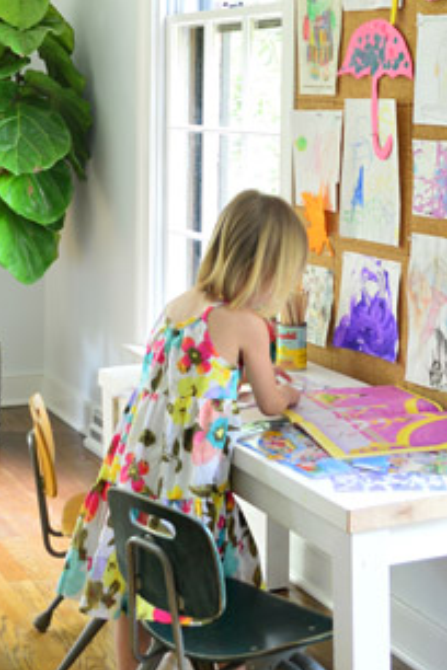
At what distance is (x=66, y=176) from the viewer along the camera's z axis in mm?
4623

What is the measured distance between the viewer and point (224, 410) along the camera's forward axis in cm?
247

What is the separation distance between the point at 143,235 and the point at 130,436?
189cm

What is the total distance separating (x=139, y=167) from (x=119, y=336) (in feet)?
2.18

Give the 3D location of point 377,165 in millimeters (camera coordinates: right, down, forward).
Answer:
(367, -402, 2971)

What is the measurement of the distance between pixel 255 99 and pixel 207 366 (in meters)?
1.48

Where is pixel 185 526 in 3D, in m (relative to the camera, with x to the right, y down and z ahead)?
(-0.06, 0.31, 2.13)

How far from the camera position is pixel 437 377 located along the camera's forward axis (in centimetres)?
283

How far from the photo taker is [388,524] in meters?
2.17

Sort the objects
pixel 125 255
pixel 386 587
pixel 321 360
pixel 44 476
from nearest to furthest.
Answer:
pixel 386 587 < pixel 44 476 < pixel 321 360 < pixel 125 255

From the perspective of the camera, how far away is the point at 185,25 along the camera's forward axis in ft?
13.3

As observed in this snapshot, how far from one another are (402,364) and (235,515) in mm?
633

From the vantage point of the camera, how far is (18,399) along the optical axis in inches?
217

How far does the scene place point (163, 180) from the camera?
427 cm

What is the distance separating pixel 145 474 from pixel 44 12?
2.48 meters

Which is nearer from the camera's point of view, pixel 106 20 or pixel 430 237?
pixel 430 237

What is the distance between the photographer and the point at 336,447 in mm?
2435

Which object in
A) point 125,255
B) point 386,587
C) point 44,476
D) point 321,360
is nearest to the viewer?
point 386,587

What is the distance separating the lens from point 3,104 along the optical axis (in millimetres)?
4416

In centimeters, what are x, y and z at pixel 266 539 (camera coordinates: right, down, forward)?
(11, 53, 339)

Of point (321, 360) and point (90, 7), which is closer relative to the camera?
point (321, 360)

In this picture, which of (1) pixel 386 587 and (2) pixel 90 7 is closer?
(1) pixel 386 587

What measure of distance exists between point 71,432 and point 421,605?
7.68ft
